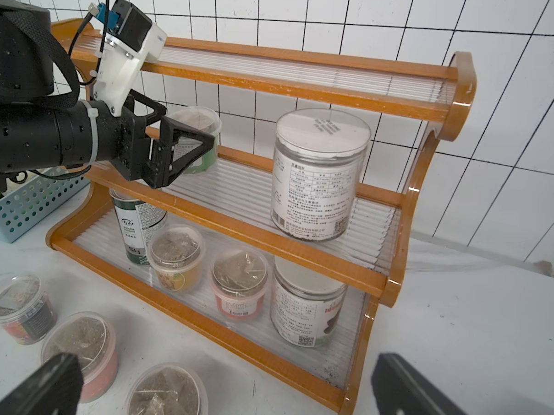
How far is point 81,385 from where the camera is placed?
0.299 ft

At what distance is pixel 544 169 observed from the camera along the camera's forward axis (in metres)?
0.494

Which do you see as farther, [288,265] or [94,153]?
[288,265]

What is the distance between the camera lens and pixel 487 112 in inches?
18.71

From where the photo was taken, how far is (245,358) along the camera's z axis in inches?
14.92

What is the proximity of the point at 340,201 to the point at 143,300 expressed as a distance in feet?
1.009

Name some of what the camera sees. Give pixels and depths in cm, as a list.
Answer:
- short jar (307,309): 34.7 cm
- red-based cup (239,286): 37.2 cm
- yellow-based cup (174,263): 39.3 cm
- green-labelled tin (139,223): 40.8 cm

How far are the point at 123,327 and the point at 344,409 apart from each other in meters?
0.285

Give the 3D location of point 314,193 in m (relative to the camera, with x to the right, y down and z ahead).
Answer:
(0.031, -0.012, 0.284)

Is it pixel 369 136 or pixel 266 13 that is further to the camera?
pixel 266 13

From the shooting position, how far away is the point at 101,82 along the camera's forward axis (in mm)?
248

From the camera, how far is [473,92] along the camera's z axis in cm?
22.1

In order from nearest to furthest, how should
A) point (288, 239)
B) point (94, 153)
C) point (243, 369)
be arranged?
1. point (94, 153)
2. point (288, 239)
3. point (243, 369)

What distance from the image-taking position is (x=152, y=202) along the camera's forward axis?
350 millimetres

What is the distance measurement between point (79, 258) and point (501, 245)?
2.266 ft

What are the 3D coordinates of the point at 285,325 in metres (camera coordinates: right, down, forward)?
(0.007, 0.130, 0.378)

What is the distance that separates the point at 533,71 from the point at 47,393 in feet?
1.831

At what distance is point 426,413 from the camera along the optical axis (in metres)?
0.083
